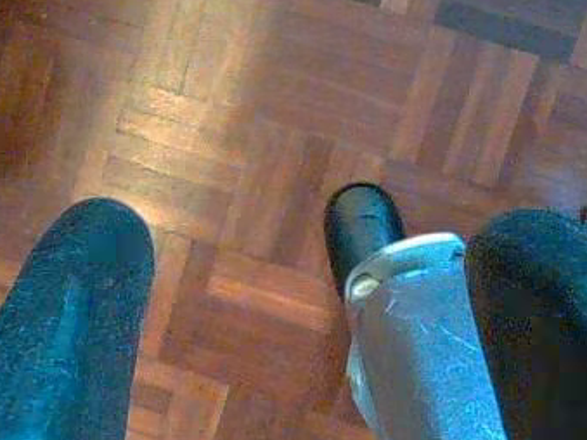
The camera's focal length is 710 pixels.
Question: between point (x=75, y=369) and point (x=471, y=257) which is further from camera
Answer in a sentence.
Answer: Point (x=471, y=257) is farther.

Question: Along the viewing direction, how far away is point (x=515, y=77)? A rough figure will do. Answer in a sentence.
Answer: It's about 26 inches away.

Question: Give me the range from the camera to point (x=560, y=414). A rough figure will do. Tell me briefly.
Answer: About 3 inches from the camera.

